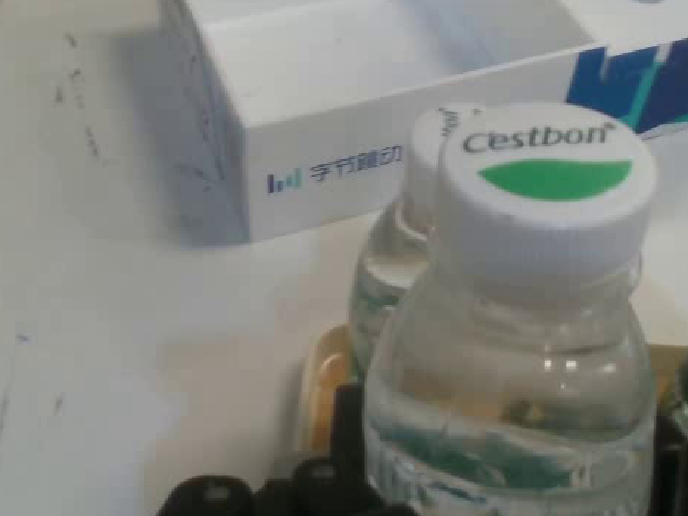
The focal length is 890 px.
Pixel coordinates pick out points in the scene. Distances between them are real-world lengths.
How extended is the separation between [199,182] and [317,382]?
15.5 centimetres

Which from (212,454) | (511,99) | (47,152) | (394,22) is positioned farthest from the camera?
(394,22)

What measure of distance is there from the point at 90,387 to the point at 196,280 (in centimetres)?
7.8

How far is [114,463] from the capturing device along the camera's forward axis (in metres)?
0.387

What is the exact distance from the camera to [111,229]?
47.6 centimetres

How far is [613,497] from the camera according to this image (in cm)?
15.2

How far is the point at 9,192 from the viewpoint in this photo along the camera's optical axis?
49.1cm

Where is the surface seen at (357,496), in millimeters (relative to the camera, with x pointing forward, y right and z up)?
(127, 2, -34)

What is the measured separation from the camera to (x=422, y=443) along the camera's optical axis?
0.509 feet

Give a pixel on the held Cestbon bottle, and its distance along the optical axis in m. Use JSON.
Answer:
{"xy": [522, 361], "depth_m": 0.147}

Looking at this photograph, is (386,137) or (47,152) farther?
(47,152)

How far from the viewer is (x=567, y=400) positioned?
14.6cm

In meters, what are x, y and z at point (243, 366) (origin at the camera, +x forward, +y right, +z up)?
(0.423, -0.048, -0.052)

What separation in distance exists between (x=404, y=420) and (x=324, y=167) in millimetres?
305

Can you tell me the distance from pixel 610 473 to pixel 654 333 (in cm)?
31.7

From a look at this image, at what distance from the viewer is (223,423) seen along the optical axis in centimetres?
40.3

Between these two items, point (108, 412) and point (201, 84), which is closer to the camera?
point (108, 412)

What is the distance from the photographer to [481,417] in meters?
0.149
